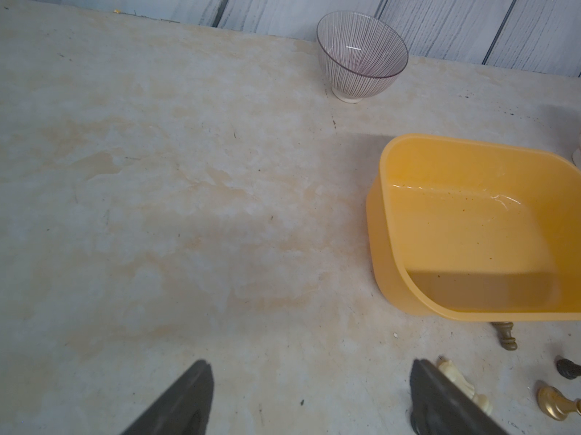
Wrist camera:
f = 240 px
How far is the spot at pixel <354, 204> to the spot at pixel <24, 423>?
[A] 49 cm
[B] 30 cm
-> [B] 30 cm
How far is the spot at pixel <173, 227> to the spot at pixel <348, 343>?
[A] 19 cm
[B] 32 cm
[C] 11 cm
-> [A] 19 cm
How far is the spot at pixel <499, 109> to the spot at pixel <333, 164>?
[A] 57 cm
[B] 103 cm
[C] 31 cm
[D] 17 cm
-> [C] 31 cm
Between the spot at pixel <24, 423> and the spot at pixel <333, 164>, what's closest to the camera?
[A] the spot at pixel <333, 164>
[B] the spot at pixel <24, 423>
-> [B] the spot at pixel <24, 423>
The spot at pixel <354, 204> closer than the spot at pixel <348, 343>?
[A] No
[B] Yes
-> [A] No
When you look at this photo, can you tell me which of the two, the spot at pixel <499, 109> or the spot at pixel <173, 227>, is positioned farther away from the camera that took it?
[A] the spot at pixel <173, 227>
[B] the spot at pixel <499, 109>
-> [B] the spot at pixel <499, 109>
